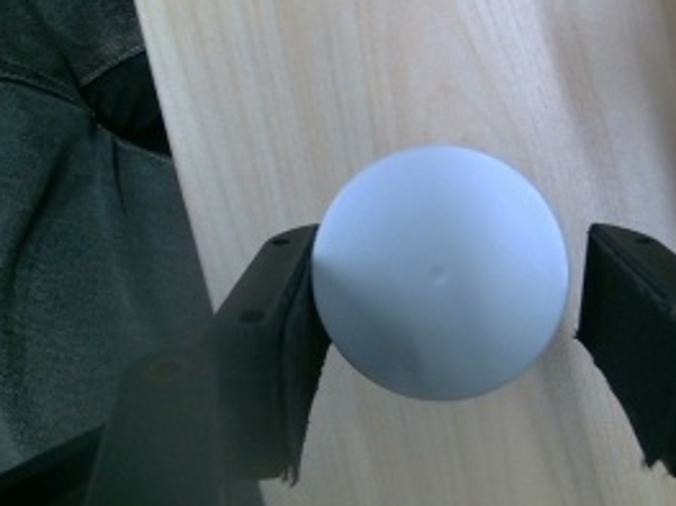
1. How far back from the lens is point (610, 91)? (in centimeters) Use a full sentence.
The distance from the camera to point (610, 91) is 12.8 centimeters.
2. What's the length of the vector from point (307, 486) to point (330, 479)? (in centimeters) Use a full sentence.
The Euclidean distance from point (307, 486) to point (330, 479) measures 0.7 centimeters.
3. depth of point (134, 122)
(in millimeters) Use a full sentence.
Looking through the camera, point (134, 122) is about 320 millimeters away.
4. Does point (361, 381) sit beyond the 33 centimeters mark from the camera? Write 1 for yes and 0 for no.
0
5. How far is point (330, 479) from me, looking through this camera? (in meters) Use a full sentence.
From the lens, point (330, 479) is about 0.153 meters away.
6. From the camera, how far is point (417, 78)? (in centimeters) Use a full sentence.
Along the camera's viewing axis, point (417, 78) is 13.8 centimeters out.
